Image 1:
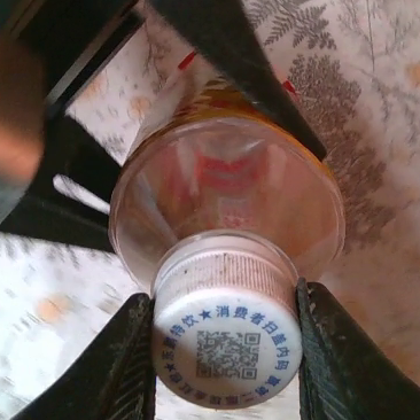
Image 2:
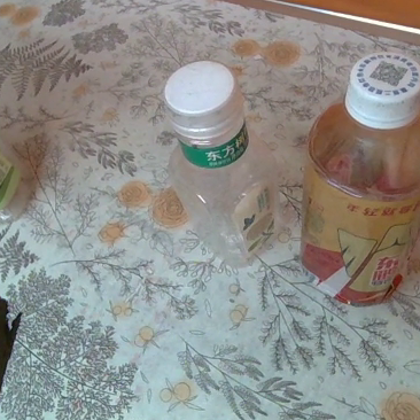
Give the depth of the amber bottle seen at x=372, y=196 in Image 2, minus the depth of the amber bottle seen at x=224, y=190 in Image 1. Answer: 3.4 inches
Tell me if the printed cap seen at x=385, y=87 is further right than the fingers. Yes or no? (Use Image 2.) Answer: yes
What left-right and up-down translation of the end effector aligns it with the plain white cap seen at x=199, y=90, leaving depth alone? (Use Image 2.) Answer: left 0.4 inches, up 0.1 inches
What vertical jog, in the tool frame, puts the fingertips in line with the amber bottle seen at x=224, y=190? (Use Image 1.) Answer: up 0.6 inches
